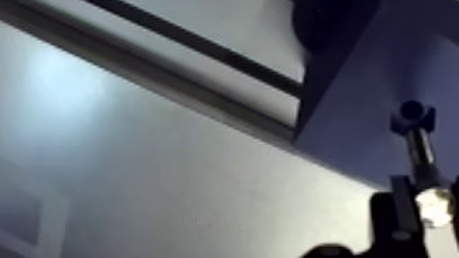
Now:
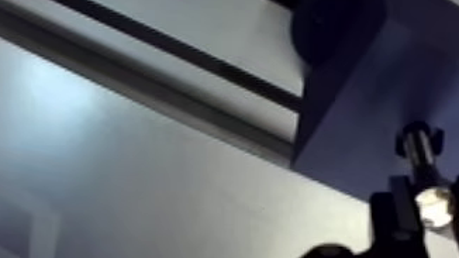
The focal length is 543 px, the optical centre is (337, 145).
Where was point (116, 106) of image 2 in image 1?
[125, 92]
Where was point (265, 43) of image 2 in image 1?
[268, 31]
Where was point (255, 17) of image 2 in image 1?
[259, 7]
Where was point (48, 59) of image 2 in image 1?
[60, 48]
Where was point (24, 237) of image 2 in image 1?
[33, 223]
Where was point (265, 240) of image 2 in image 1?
[267, 223]
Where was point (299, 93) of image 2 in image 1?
[299, 79]
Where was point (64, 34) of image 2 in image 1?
[75, 25]
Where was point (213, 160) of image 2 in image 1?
[218, 144]
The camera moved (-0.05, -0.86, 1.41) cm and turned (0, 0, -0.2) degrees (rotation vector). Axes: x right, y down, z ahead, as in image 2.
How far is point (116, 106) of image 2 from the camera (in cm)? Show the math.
In image 1: (125, 92)
Lens distortion: too large to triangulate
Depth by eye ≈ 26.9 cm
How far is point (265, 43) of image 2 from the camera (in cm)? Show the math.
In image 1: (268, 31)
Lens distortion: small
With the camera's turn undone = (268, 31) rotated by (0, 0, 0.2) degrees = (268, 31)
Disparity in y = 31 − 43 = -12 px
Pixels from centre = 31 − 145 = -114 px
Depth = (focal length × move down − pixels from centre × move ahead) ÷ disparity = (543 × (-0.86) − (-114) × 1.41) ÷ (-12) = (-466.98 − (-160.74)) ÷ (-12) = -306.24 ÷ (-12) = 25.5 cm
